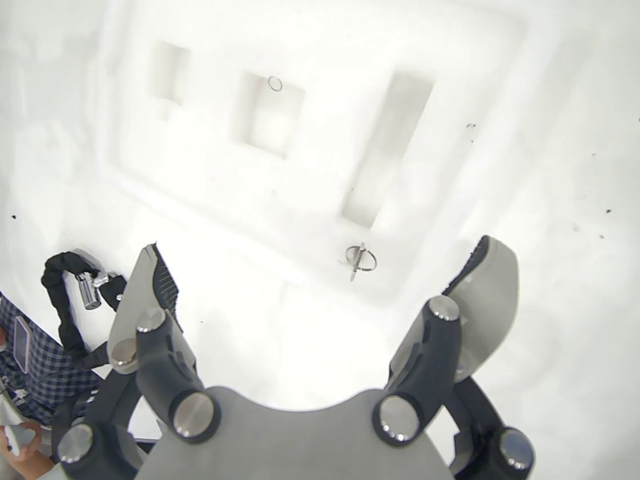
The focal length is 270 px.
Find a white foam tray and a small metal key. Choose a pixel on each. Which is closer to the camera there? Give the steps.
White foam tray: at (316, 20), depth ≈ 16.4 cm
Small metal key: at (361, 262), depth ≈ 18.9 cm
Comparison: 16.4 < 18.9
Answer: white foam tray
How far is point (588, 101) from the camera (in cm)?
14.3
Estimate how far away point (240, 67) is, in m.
0.189
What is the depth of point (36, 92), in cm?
32.7
